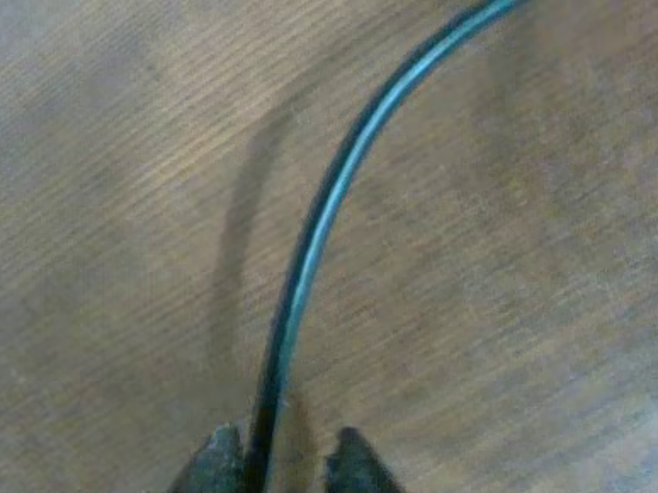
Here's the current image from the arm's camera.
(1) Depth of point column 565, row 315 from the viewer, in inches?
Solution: Roughly 4.5 in
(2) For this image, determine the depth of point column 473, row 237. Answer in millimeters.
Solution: Roughly 120 mm
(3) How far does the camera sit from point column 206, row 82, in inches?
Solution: Roughly 5.5 in
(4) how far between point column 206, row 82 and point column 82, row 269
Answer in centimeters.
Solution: Roughly 5.7 cm
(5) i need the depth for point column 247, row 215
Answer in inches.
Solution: Roughly 5.1 in
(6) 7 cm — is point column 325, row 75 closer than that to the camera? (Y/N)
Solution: N
